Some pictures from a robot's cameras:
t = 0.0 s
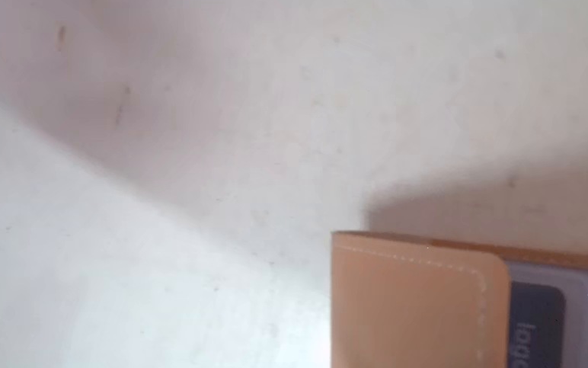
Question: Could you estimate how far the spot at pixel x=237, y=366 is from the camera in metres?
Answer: 0.186

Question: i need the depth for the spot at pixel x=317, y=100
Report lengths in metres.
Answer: 0.163

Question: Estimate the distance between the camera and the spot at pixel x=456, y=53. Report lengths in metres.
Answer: 0.137

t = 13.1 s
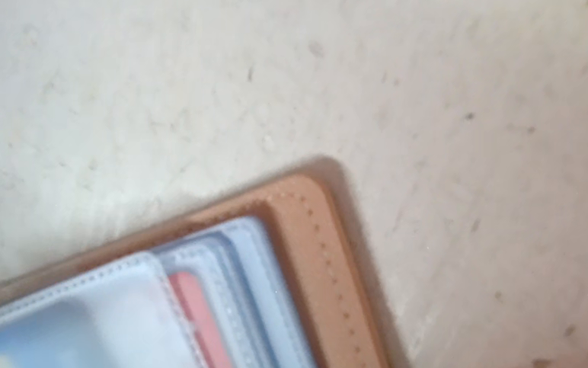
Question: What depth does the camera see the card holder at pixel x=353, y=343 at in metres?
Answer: 0.085

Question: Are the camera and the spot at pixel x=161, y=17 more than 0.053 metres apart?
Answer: yep

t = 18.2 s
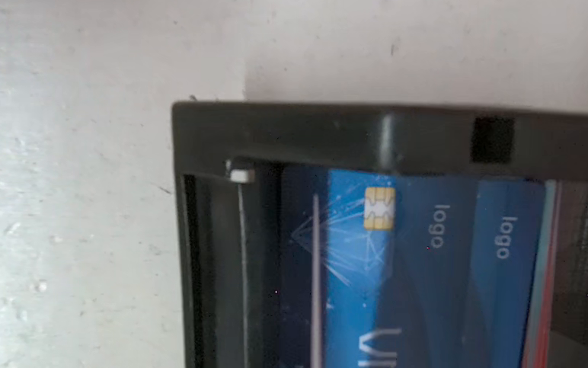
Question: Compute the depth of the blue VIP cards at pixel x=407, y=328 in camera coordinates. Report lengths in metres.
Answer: 0.143

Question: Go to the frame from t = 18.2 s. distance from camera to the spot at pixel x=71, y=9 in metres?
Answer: 0.147

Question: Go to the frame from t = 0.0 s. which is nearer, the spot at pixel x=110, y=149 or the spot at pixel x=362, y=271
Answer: spot at pixel x=362, y=271

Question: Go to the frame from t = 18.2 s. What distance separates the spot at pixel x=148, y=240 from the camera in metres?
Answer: 0.157

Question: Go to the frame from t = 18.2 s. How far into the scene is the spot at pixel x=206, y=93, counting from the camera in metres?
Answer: 0.152

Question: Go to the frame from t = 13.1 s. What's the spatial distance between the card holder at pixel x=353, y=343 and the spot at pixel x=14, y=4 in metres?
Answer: 0.088

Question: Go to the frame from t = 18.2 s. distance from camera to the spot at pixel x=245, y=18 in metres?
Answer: 0.150

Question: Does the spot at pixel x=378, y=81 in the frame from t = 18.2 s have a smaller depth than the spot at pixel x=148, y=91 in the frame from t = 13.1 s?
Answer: nope

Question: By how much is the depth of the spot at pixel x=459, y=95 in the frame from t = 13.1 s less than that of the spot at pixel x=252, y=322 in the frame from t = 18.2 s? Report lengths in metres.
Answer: 0.040

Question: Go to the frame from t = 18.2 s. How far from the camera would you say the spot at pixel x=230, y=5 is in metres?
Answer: 0.149

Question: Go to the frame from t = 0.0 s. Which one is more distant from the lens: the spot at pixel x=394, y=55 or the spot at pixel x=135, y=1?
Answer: spot at pixel x=135, y=1

